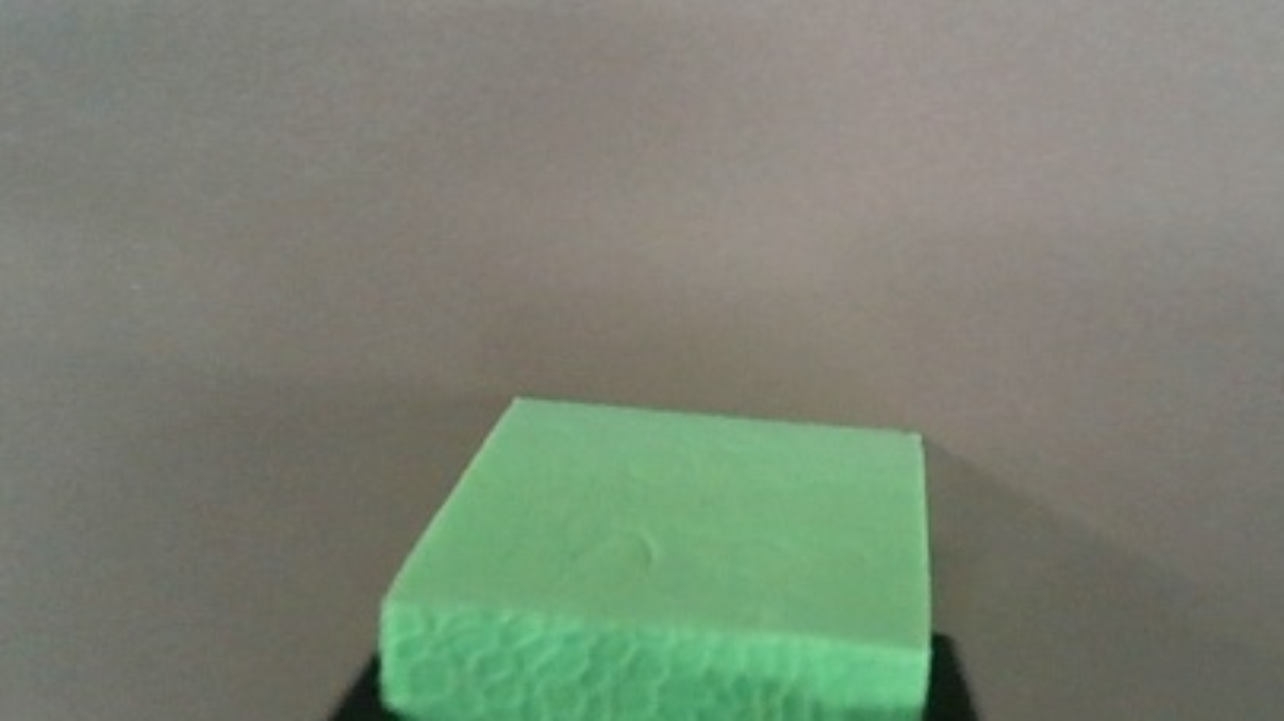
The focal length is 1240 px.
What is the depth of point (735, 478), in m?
0.160
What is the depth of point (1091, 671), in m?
0.186
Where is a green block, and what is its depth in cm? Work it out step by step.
Location: (656, 617)
Edges: (389, 706), (920, 706)
Apparent size = 920 - 389 = 531 px
Real size ≈ 5.6 cm
Distance = focal length · real size / apparent size = 1240 · 5.6 / 531 = 13.1 cm
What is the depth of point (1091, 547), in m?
0.180
